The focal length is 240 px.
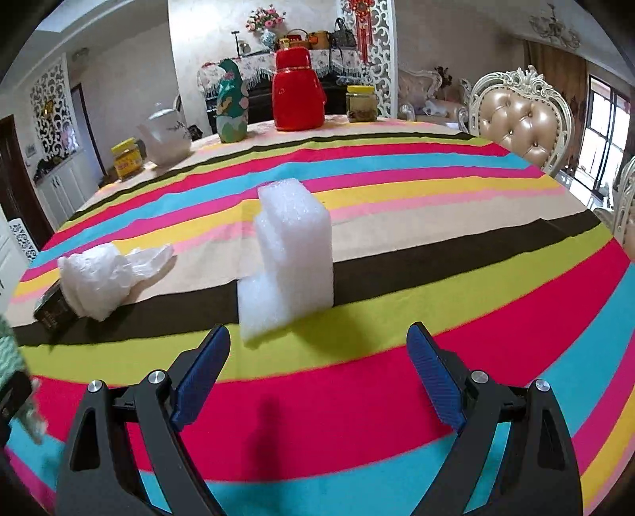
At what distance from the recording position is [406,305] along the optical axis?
0.17 metres

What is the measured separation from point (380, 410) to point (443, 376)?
0.06m

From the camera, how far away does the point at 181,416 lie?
0.194 ft

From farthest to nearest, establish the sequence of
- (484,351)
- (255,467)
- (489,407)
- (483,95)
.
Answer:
(483,95), (484,351), (255,467), (489,407)

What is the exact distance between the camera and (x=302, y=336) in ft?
0.52

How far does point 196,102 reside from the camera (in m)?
1.77

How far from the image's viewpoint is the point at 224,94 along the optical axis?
474 millimetres

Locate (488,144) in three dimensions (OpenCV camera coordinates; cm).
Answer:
(43.9, -30.6, 47.1)

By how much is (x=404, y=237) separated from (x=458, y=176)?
0.21 m

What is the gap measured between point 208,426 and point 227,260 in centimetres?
14.7

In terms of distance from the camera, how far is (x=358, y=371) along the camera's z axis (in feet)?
0.45

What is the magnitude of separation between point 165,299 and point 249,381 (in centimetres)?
11.6

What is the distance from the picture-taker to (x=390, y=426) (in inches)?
4.30

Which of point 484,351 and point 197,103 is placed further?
point 197,103

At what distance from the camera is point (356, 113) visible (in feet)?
1.91

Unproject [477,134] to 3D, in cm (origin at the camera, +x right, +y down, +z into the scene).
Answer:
(73.0, -59.2, 84.6)

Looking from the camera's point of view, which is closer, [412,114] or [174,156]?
[174,156]
